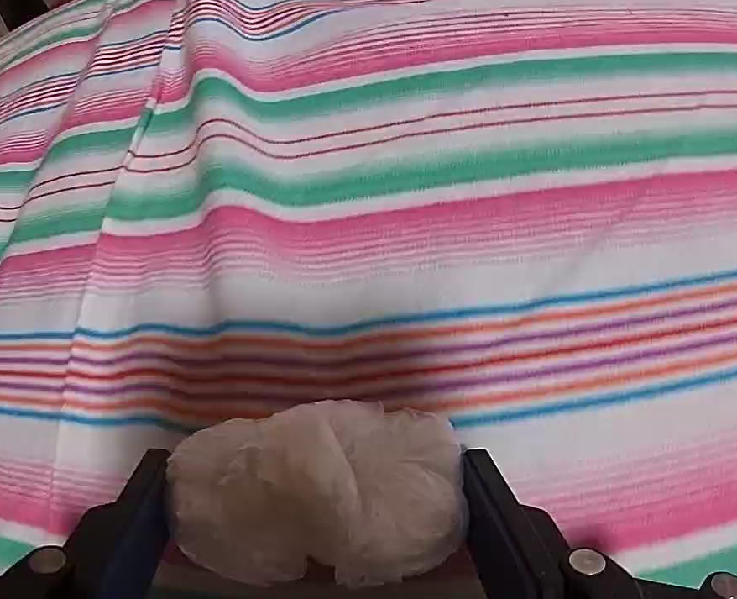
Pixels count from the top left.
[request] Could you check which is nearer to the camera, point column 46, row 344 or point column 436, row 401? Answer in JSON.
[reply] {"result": "point column 436, row 401"}
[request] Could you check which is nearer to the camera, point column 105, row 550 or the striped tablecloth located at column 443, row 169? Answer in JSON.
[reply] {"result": "point column 105, row 550"}
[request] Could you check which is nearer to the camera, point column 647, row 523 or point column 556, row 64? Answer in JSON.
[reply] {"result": "point column 647, row 523"}
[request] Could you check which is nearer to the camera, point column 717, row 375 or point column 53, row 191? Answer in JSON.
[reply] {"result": "point column 717, row 375"}
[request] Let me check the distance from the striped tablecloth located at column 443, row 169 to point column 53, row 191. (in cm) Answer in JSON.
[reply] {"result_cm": 17.2}
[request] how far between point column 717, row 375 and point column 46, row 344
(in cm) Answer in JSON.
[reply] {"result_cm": 22.2}
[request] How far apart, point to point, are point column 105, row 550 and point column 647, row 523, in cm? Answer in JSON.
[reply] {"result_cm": 12.2}
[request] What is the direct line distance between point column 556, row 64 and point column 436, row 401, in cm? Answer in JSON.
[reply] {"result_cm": 13.7}
